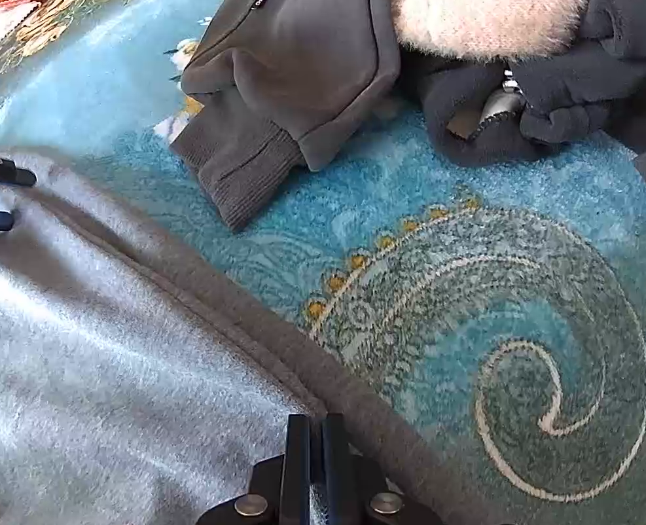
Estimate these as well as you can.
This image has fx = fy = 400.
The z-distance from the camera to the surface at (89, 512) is 14.0 centimeters.
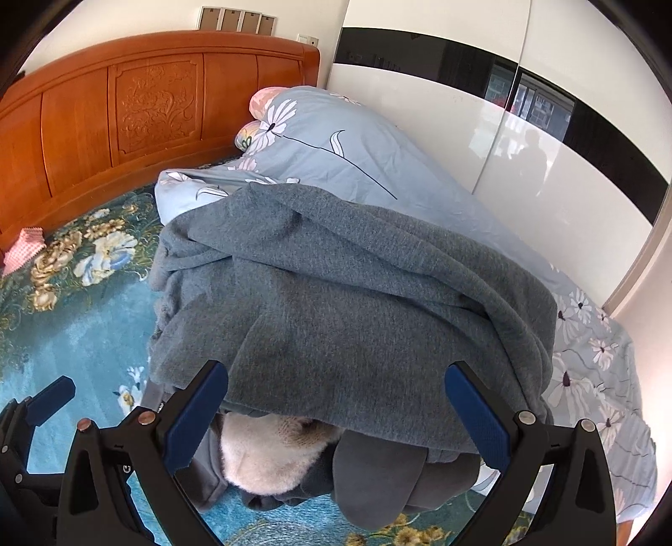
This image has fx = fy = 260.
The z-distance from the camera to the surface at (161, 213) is 51.0 centimeters.
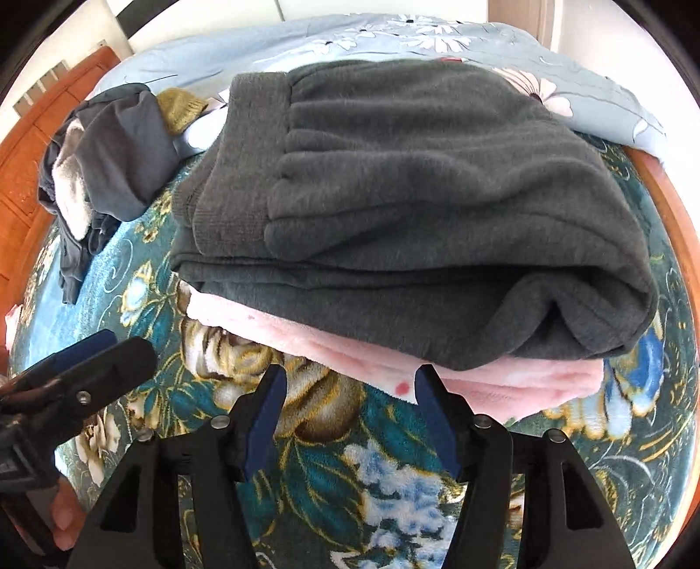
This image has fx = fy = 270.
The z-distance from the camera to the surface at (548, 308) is 9.2 centimeters.
